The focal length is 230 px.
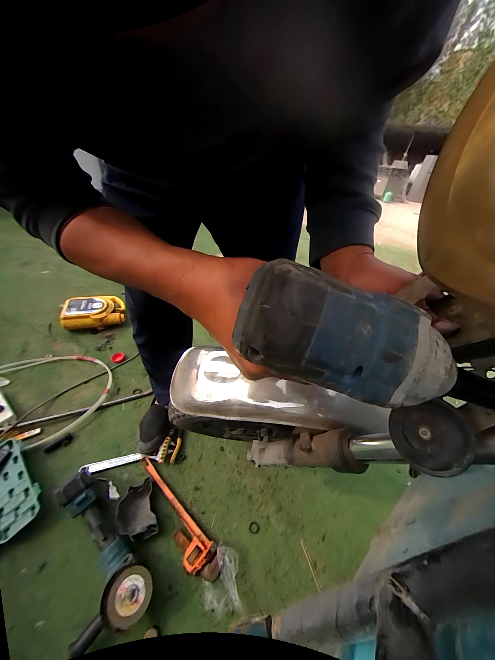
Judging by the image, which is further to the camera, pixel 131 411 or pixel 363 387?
pixel 131 411

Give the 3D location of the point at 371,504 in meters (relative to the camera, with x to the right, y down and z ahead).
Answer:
(0.403, 0.569, 0.748)

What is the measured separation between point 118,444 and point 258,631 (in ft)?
2.176

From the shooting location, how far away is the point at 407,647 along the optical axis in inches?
6.32

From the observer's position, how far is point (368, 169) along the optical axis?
0.286 meters

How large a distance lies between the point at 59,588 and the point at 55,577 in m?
0.030

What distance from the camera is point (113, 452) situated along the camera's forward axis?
789 millimetres

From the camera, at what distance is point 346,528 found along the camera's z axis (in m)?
0.696

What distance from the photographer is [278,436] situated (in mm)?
524

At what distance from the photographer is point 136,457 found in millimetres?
782

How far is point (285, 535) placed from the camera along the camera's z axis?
0.659 m

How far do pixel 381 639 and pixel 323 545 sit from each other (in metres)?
0.628

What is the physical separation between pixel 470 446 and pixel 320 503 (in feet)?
2.376

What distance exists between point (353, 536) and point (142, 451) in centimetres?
69.8

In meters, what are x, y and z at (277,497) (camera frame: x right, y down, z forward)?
(0.095, 0.534, 0.729)

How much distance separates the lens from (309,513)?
27.76 inches

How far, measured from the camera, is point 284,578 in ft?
1.961

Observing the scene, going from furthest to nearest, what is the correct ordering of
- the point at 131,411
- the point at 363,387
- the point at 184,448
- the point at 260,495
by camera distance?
the point at 131,411 > the point at 184,448 > the point at 260,495 > the point at 363,387

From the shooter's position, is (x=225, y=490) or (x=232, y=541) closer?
(x=232, y=541)

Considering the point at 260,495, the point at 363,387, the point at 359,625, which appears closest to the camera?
the point at 363,387

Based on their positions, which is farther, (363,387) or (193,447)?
(193,447)

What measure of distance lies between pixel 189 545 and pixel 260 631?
359 millimetres

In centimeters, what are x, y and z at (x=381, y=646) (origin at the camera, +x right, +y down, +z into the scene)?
(9.7, 23.0, 16.6)
